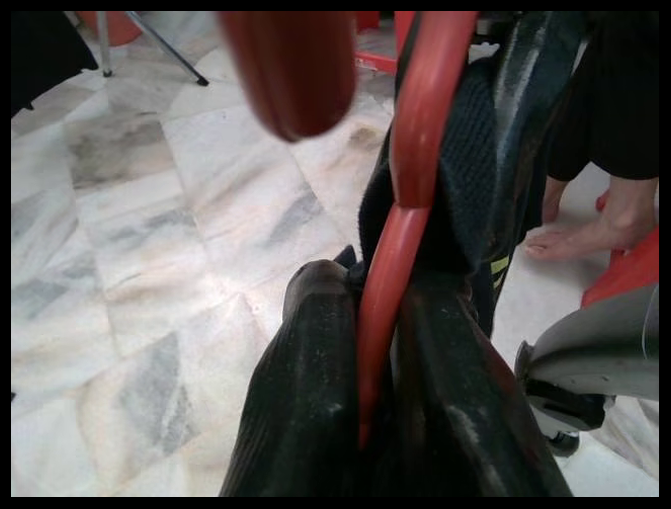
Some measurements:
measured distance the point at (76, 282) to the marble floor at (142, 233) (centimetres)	20
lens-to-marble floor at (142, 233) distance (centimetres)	109
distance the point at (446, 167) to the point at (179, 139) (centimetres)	133
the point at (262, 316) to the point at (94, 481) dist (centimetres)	45
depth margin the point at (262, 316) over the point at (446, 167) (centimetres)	86
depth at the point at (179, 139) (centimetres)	125
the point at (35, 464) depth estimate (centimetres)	82
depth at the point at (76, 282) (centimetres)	103
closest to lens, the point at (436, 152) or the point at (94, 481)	point at (436, 152)
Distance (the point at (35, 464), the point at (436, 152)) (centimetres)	109
